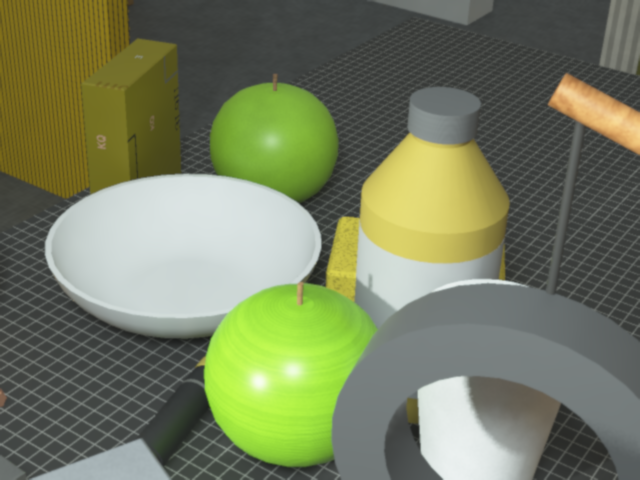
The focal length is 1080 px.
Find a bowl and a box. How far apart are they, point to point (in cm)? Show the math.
Bowl: at (179, 251), depth ≈ 62.3 cm
Box: at (133, 116), depth ≈ 61.9 cm
Difference in the image plane ≈ 8.2 cm
Depth difference = 62.3 - 61.9 = 0.4 cm
Straight-line distance = √(difference in the image plane² + depth difference²) = √(8.2² + 0.4²) = 8.2 cm
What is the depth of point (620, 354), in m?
0.318
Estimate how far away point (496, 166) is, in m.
0.738
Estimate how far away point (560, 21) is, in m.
2.820
